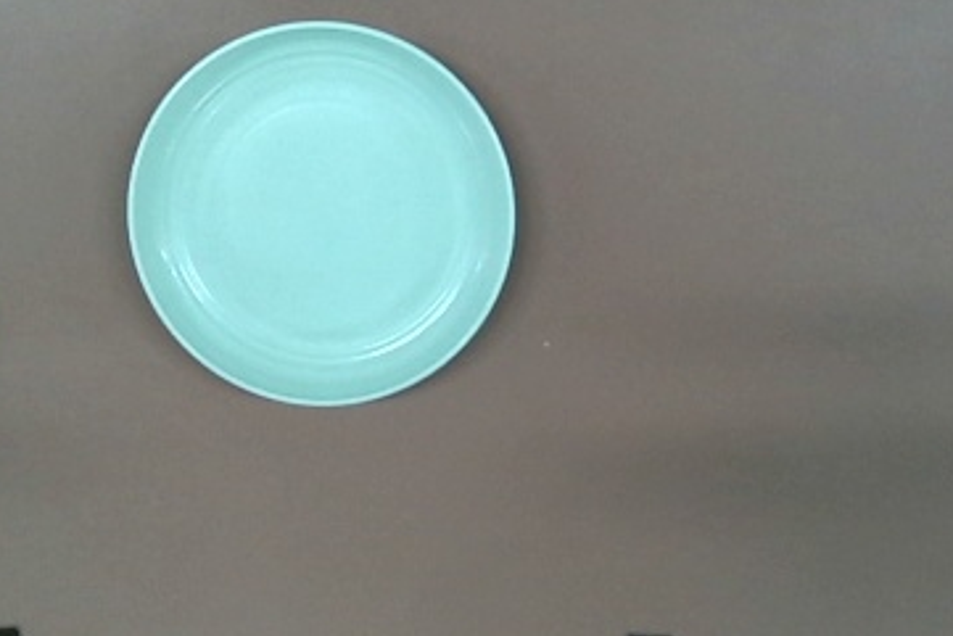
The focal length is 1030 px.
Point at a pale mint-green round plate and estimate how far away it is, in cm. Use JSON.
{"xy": [320, 183], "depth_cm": 53.8}
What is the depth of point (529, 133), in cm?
53.3
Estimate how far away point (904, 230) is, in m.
0.536
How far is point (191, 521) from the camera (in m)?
0.588
